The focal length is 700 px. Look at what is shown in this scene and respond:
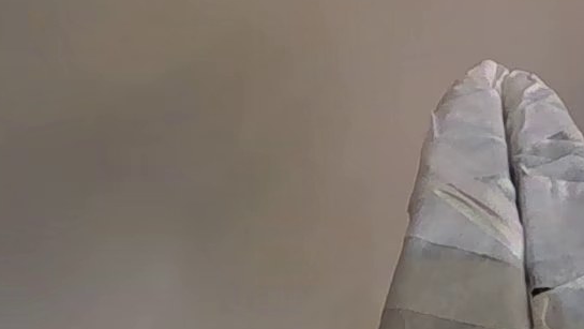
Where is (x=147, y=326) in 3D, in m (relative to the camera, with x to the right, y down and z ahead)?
(-0.042, 0.048, 0.227)

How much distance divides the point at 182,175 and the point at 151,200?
10mm

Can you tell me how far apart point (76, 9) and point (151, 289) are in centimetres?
9.6

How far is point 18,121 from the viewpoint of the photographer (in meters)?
0.162

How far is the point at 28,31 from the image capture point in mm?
147

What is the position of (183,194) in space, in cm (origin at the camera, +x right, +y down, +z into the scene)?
(-2.8, 0.8, 20.2)

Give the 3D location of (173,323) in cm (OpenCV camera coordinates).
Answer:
(-3.5, 4.9, 23.3)

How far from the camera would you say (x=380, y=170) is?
250 mm

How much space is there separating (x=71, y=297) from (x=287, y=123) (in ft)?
0.236

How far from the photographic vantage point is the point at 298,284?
262 millimetres

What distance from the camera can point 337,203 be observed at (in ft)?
0.800

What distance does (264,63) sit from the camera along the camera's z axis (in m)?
0.189

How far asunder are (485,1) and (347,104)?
5.9 cm

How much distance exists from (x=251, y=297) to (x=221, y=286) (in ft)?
0.055

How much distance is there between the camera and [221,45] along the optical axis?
0.178m

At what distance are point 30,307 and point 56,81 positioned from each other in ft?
0.220

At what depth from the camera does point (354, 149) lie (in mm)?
230

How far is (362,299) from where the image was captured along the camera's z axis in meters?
0.298
